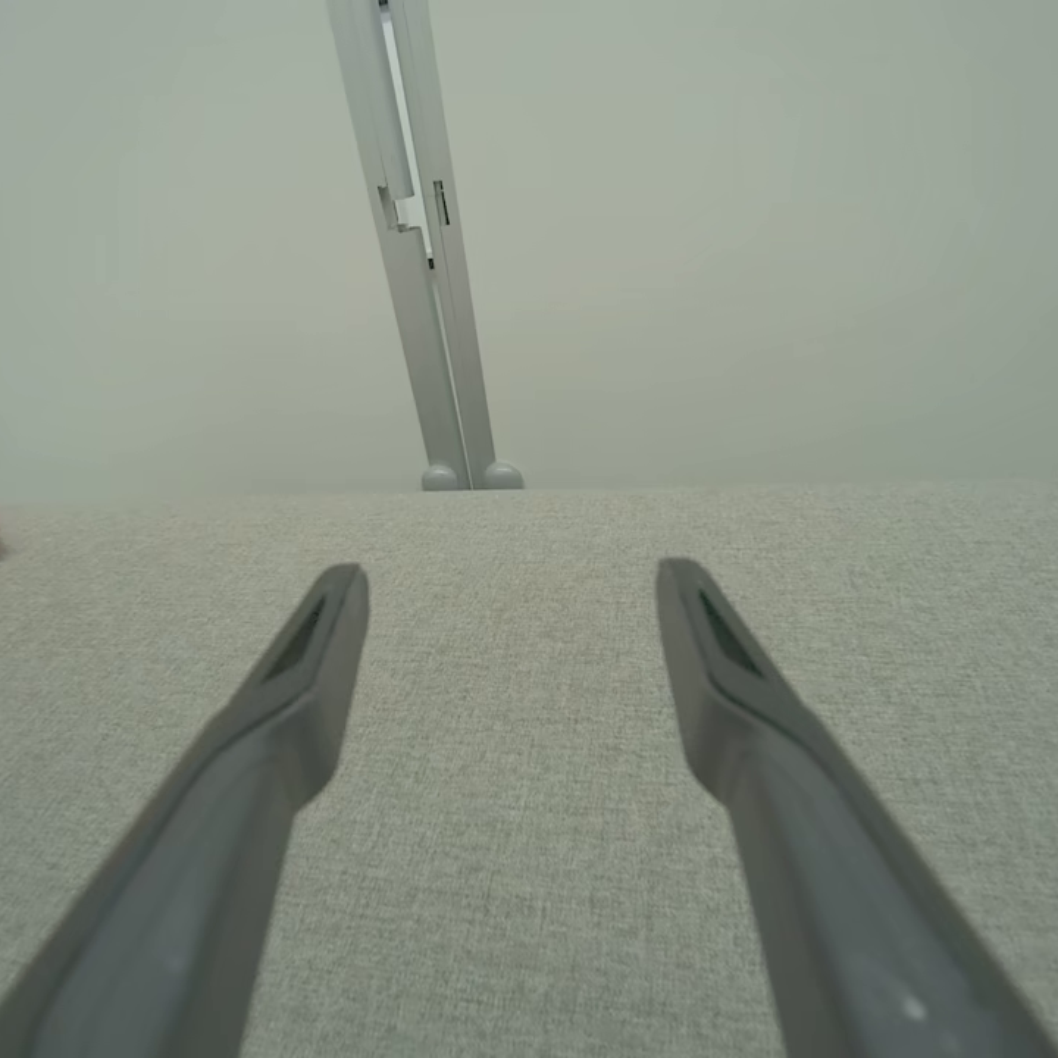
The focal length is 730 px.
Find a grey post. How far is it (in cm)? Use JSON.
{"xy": [419, 296], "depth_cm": 66.1}
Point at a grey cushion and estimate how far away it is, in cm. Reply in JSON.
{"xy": [944, 619], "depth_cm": 26.0}
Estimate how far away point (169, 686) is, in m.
0.29
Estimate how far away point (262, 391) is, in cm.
75.4
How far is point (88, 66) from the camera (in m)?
0.62
